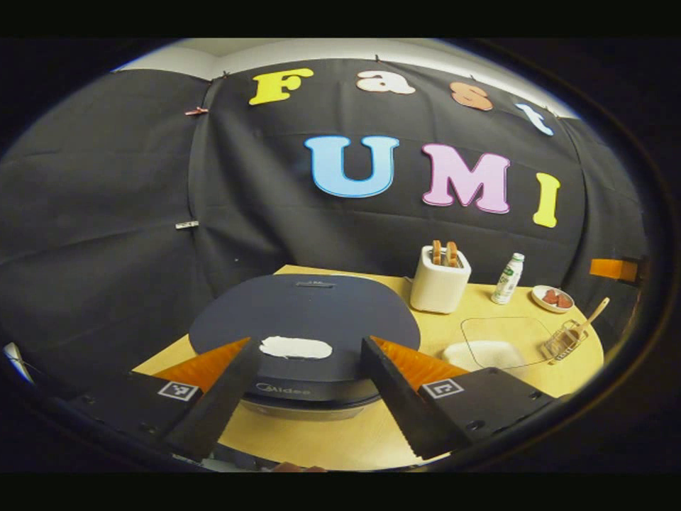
3D distance between the point at (251, 90) and the point at (227, 162)	15.6in
the point at (350, 272) to the point at (406, 194) straight line	16.4in
camera distance the point at (350, 272) minus the point at (448, 261)	14.4in
the point at (311, 211) distance from lens	33.4in
viewer distance to the point at (213, 275)	39.8in
dist the point at (213, 275) to the point at (311, 211)	25.0in
